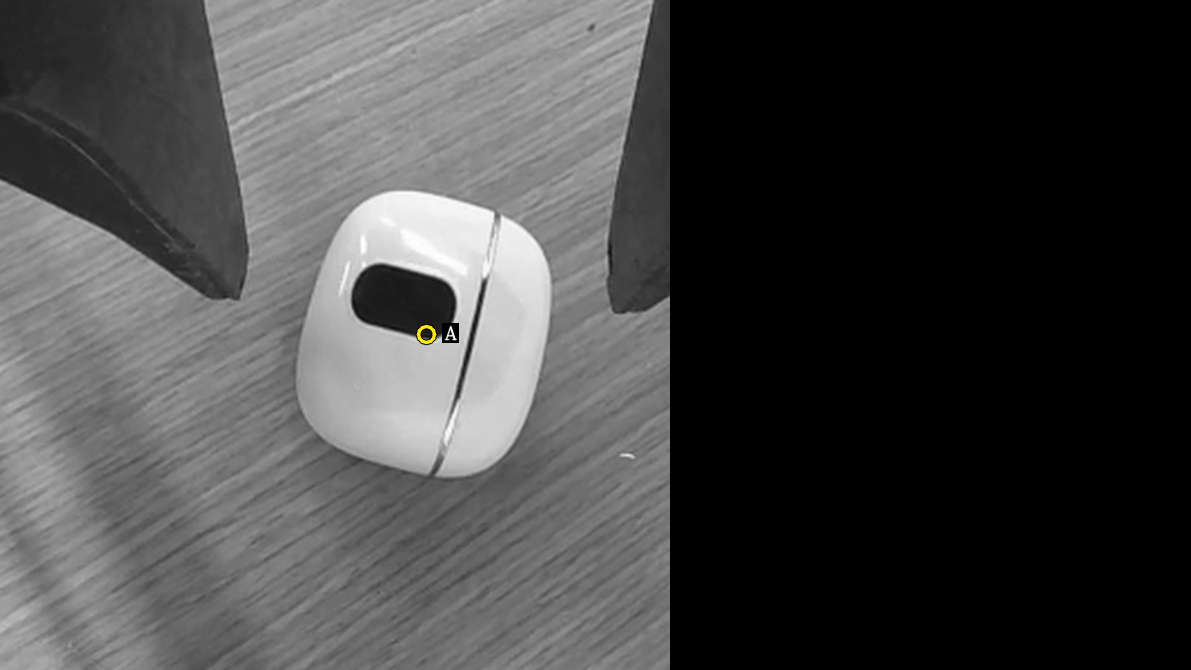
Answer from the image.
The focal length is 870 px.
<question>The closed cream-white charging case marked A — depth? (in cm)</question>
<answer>15 cm</answer>
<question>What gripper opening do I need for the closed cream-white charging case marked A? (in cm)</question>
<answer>4 cm</answer>
